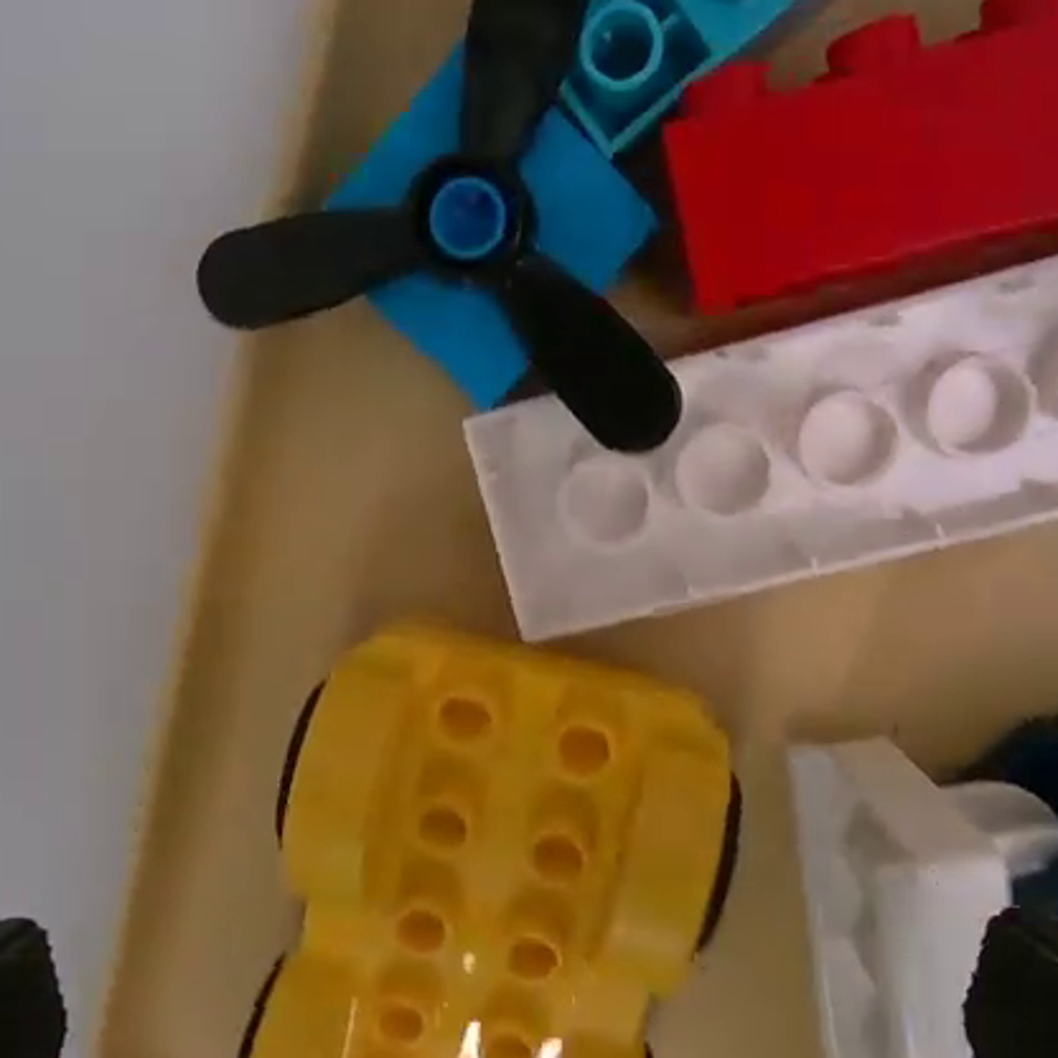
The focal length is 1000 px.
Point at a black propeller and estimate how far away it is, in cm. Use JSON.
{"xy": [466, 219], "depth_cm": 11.6}
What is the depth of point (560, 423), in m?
0.133
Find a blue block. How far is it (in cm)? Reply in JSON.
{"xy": [596, 219], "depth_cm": 12.1}
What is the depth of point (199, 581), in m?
0.150
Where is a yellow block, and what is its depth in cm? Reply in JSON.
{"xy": [504, 830], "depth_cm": 13.8}
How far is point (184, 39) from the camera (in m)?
0.140
